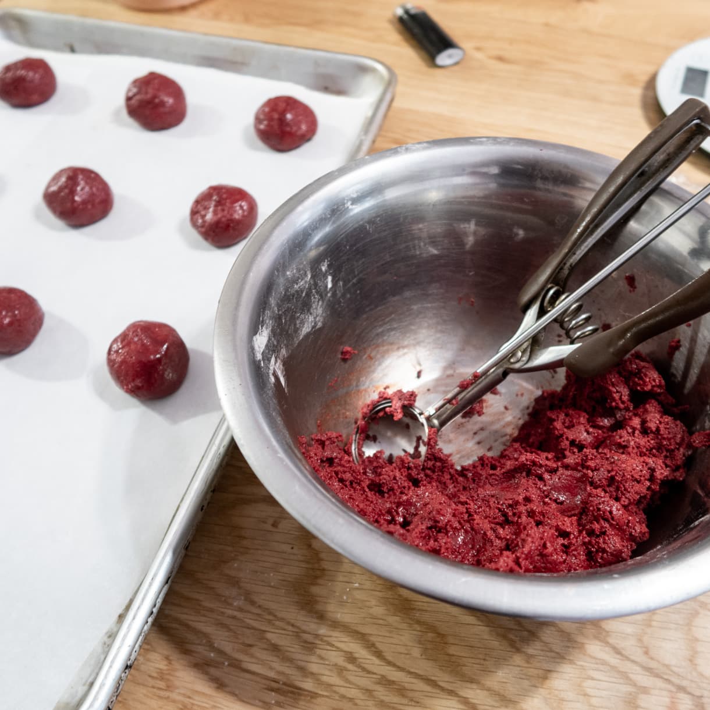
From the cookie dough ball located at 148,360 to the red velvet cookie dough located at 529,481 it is 195 millimetres.
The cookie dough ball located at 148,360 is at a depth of 468 millimetres.
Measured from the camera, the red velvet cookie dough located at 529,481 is 403 millimetres away.
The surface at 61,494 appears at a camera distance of 454 millimetres.
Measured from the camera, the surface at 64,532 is 442 millimetres away.
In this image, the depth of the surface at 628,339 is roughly 373 millimetres.
